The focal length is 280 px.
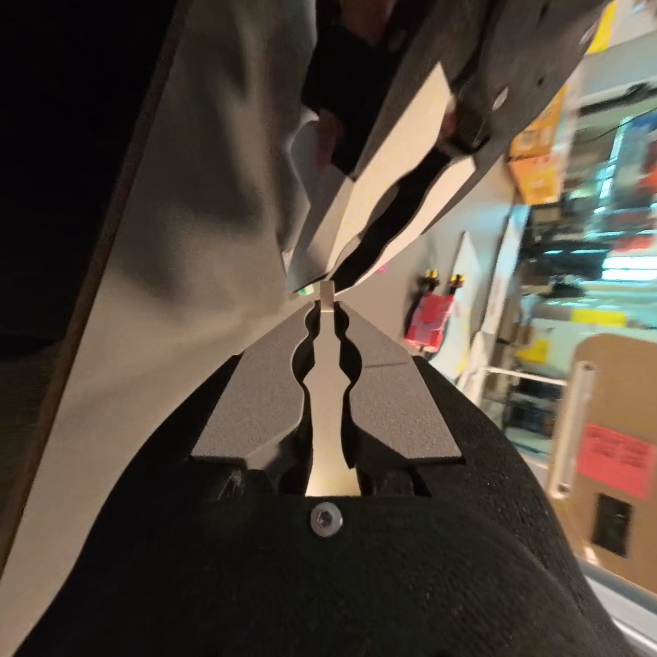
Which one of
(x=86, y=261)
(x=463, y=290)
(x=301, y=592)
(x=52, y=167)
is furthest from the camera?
(x=463, y=290)

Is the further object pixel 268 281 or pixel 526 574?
pixel 268 281

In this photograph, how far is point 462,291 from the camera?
0.421 m

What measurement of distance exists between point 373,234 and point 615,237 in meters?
5.586

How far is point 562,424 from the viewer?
43.4 cm

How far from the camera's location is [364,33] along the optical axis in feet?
0.327

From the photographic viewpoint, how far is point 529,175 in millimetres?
517

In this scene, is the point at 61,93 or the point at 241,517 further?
the point at 61,93

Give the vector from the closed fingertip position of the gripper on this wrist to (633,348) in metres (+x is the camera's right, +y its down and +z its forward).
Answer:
(0.485, 0.045, 0.285)

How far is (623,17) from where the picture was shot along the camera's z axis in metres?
2.193

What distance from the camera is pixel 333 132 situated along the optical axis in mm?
118

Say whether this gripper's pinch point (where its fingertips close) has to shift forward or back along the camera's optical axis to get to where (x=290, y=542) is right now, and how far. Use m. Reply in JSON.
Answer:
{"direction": "back", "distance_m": 0.106}

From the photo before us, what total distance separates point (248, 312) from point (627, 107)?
13.438 ft

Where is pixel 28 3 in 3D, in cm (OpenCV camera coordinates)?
(-11.1, -12.0, 10.2)

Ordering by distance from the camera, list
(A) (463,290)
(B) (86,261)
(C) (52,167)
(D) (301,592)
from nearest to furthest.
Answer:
(D) (301,592) → (C) (52,167) → (B) (86,261) → (A) (463,290)

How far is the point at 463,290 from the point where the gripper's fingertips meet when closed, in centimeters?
34.6

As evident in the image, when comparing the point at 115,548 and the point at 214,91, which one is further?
the point at 214,91

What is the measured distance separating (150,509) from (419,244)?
304 mm

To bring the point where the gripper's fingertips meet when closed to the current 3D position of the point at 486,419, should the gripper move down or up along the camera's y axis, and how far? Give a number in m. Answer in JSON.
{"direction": "down", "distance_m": 0.038}

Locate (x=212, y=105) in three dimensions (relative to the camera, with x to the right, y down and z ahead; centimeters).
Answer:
(-5.3, -10.2, 12.6)

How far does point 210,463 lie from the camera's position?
0.209 feet

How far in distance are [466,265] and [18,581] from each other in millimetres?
488

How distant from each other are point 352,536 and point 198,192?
0.470 ft

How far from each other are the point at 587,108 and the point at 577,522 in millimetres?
1036

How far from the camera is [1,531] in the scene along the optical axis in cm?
10.1

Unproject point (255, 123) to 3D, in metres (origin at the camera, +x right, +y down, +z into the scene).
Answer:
(-0.038, -0.106, 0.143)

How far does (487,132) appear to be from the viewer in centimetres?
12.3
